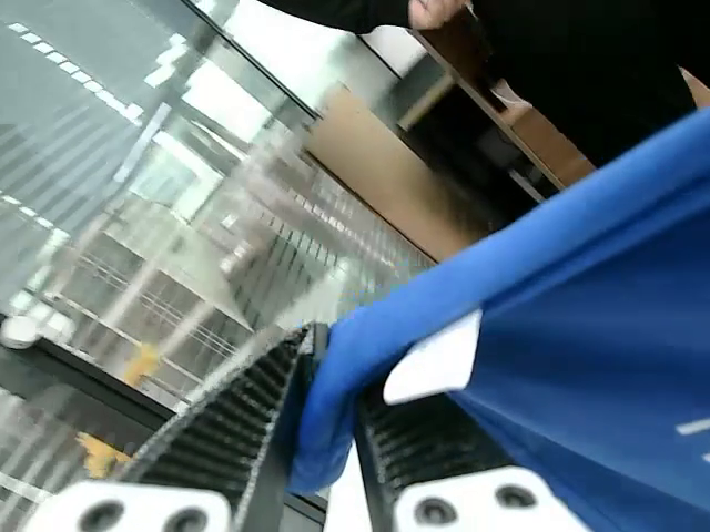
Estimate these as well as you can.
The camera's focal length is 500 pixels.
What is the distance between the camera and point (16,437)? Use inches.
About 23.8in.
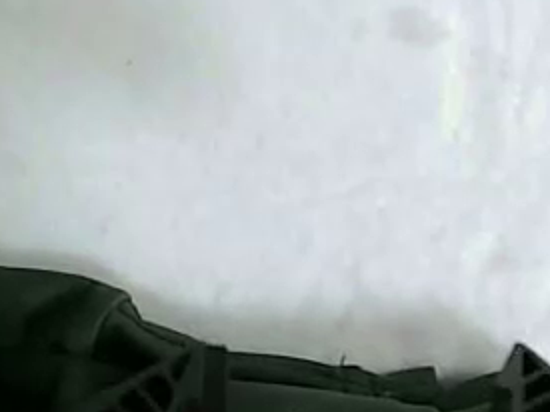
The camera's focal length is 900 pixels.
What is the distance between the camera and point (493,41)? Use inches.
About 7.4in.
